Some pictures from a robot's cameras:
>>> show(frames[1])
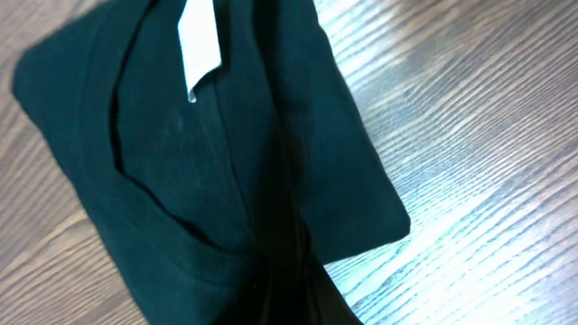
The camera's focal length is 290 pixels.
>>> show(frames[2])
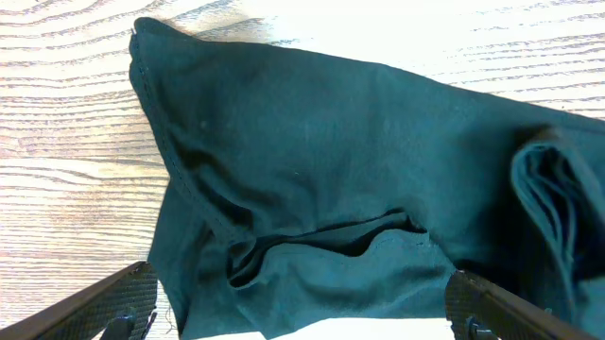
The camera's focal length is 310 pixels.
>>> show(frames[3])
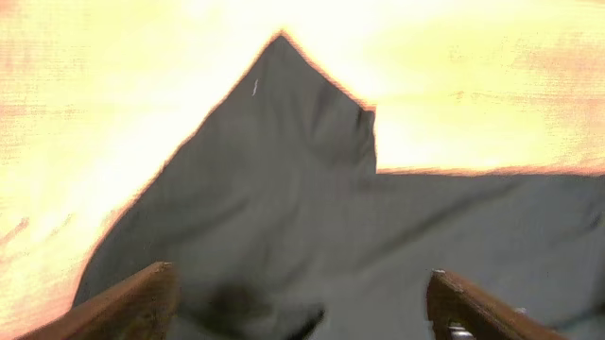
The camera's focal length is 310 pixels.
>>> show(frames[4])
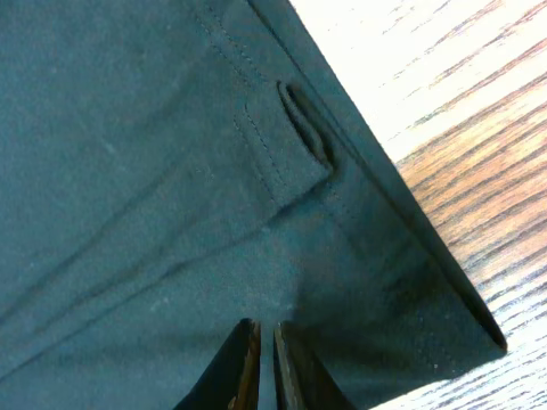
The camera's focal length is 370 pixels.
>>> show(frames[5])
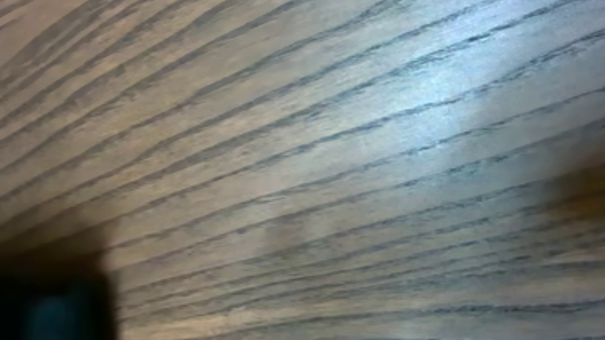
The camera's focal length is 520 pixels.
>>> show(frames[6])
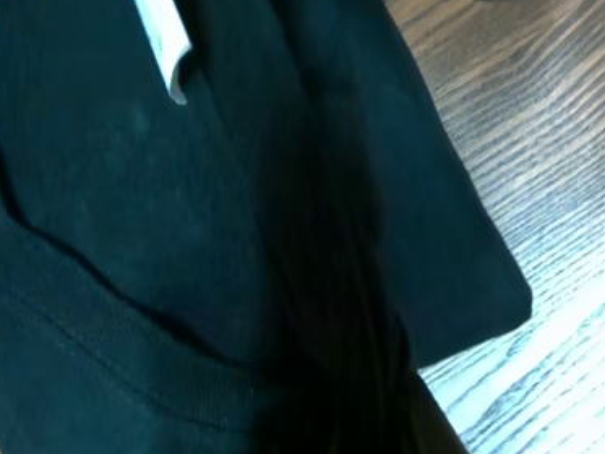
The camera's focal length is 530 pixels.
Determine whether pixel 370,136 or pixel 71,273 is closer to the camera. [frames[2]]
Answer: Pixel 370,136, it seems.
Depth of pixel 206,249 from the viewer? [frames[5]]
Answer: Roughly 16.9 centimeters.
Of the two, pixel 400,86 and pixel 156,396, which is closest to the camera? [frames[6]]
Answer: Closer: pixel 400,86
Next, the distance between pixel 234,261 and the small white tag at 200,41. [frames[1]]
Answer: Best guess: 16.1 centimeters.
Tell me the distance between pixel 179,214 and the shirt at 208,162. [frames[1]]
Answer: Roughly 4.7 centimeters in a straight line.
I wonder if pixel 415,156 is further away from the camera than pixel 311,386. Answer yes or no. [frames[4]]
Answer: Yes
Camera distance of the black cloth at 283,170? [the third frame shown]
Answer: It's 29.8 centimeters away.
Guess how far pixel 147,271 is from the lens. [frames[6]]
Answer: Roughly 20.3 centimeters.
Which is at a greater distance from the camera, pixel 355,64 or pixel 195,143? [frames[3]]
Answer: Pixel 355,64 is more distant.
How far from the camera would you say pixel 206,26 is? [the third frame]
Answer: The camera is 30.2 centimeters from pixel 206,26.
